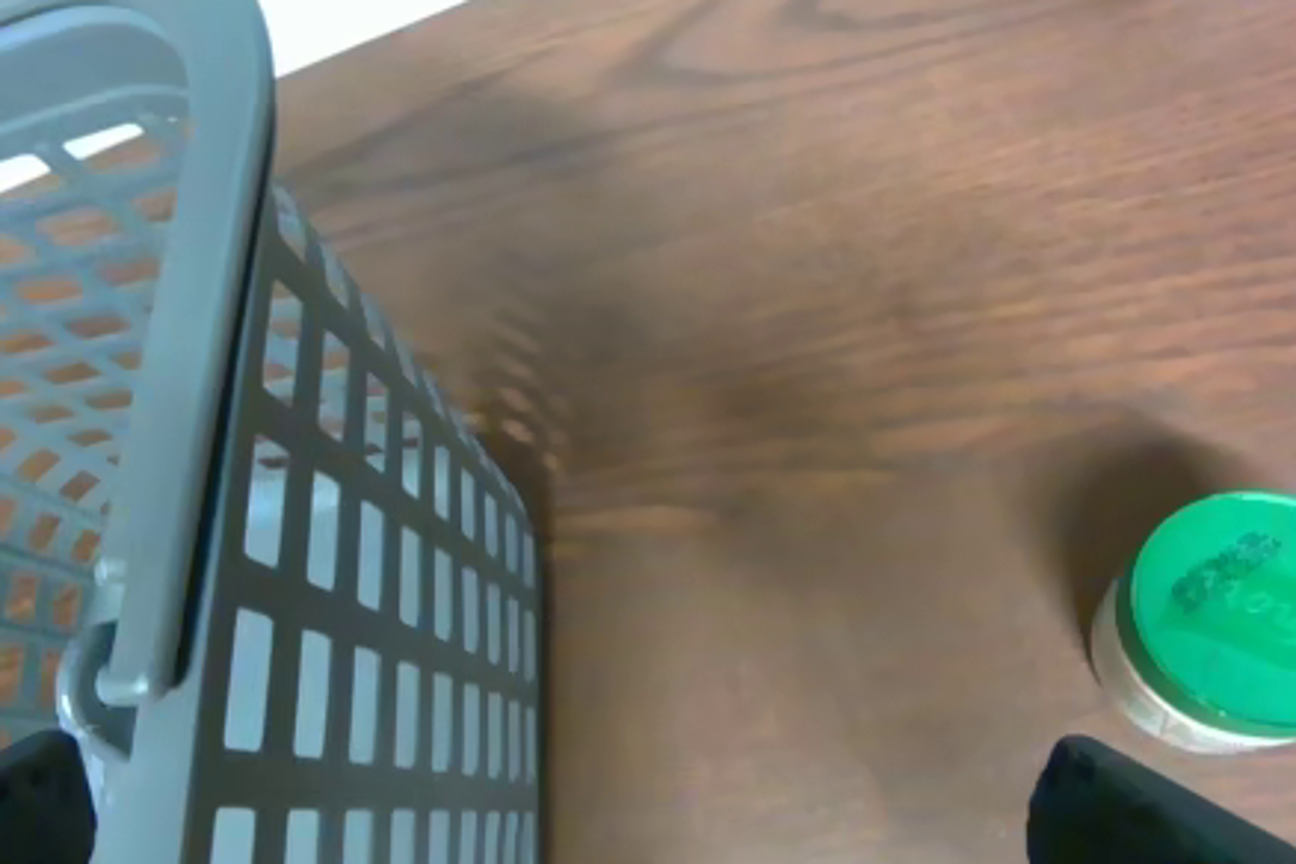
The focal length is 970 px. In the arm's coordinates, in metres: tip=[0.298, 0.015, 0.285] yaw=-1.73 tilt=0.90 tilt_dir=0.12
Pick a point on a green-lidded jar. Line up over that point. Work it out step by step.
Green-lidded jar: pixel (1256, 619)
Going straight down, the gripper lands at: (823, 836)
Offset right in the picture ≈ 0.127 m
Offset up in the picture ≈ 0.052 m
Picture right, in the arm's axes = (cos(yaw), sin(yaw)) = (cos(-1.73), sin(-1.73)) = (-0.159, -0.987)
Picture up, in the arm's axes = (-sin(yaw), cos(yaw)) = (0.987, -0.159)
Move = offset right × picture right + offset up × picture up = 0.127 × (-0.159, -0.987) + 0.052 × (0.987, -0.159) = (0.031, -0.134) m
Target = tip + move = (0.298, 0.015) + (0.031, -0.134) = (0.329, -0.119) m
Distance to move = √(0.031² + (-0.134)²) = 0.138 m
Lined up before the move (within 0.02 m)? 0.138 ≥ 0.02, so no
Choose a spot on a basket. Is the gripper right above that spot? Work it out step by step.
Basket: pixel (54, 466)
Going straight down, the gripper lands at: (823, 836)
Offset right in the picture ≈ -0.311 m
Offset up in the picture ≈ 0.151 m
Picture right, in the arm's axes = (cos(yaw), sin(yaw)) = (cos(-1.73), sin(-1.73)) = (-0.159, -0.987)
Picture up, in the arm's axes = (-sin(yaw), cos(yaw)) = (0.987, -0.159)
Move = offset right × picture right + offset up × picture up = -0.311 × (-0.159, -0.987) + 0.151 × (0.987, -0.159) = (0.198, 0.283) m
Target = tip + move = (0.298, 0.015) + (0.198, 0.283) = (0.496, 0.298) m
Distance to move = √(0.198² + 0.283²) = 0.345 m
Lined up (within 0.02 m)? 0.345 ≥ 0.02, so no
